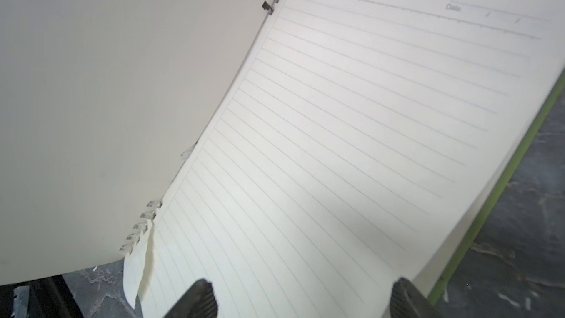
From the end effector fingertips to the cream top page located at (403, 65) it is 11.2 cm.
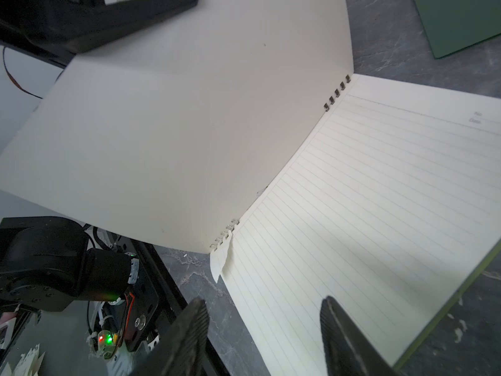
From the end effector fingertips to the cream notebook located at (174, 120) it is 12.8 cm.
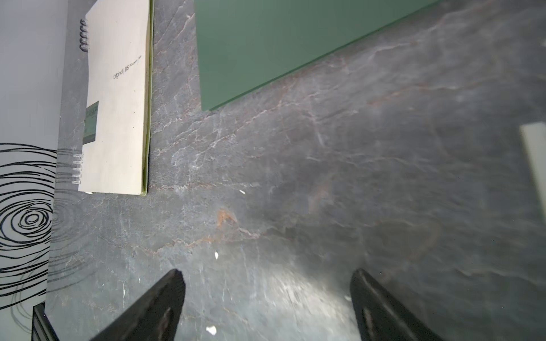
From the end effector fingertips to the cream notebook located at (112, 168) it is 24.3 cm.
